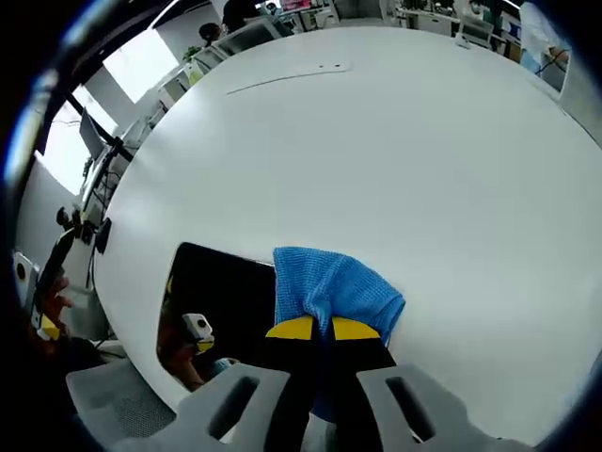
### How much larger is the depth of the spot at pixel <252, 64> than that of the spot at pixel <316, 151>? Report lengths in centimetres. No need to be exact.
~24 cm

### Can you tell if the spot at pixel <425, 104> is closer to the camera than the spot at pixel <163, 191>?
Yes

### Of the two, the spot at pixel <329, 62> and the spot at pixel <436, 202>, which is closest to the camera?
The spot at pixel <436, 202>

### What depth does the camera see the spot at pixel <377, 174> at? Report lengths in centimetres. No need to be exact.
~17 cm

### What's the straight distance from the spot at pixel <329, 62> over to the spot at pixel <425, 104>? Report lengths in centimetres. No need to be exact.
~24 cm

